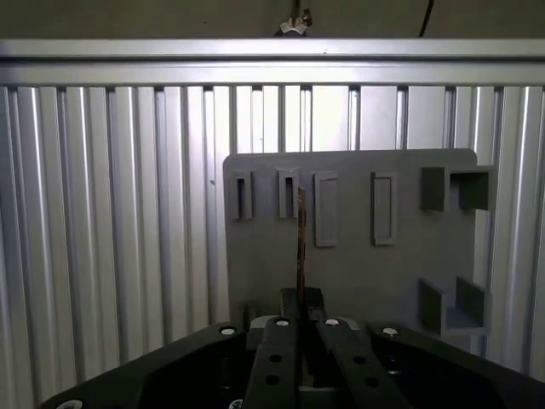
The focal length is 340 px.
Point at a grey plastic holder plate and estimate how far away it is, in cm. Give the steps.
Position in the image: (390, 232)
Opposite edges: (226, 242), (473, 242)
Apparent size = 473 - 226 = 247 px
Actual size ~ 20.5 cm
Distance = focal length * actual size / apparent size = 340 * 20.5 / 247 = 28.2 cm
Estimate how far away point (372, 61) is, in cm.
27.3
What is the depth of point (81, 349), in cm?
29.4
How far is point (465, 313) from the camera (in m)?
0.268
